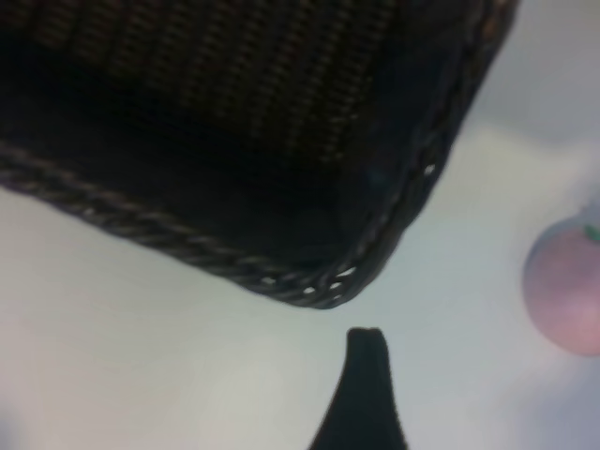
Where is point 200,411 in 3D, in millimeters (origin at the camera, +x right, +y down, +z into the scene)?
(-49, 94, 230)

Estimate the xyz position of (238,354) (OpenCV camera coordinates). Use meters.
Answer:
(-0.031, 0.067, 0.230)

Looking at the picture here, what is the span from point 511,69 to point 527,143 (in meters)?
0.036

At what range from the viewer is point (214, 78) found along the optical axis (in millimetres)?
231

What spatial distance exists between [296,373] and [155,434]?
7.4cm

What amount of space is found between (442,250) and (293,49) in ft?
0.388

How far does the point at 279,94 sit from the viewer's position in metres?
0.229

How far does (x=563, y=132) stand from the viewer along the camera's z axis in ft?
0.735

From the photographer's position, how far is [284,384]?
8.99 inches

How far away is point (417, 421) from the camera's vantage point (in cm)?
22.4

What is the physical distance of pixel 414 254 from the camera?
226 mm

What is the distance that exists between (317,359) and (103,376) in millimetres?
104

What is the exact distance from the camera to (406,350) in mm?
225

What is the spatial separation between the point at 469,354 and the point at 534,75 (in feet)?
0.437

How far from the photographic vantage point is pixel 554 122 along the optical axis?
22.5 cm

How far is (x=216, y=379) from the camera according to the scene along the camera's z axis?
23.0cm

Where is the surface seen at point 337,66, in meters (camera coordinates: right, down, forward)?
(0.016, -0.070, 0.228)

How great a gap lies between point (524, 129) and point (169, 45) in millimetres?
172
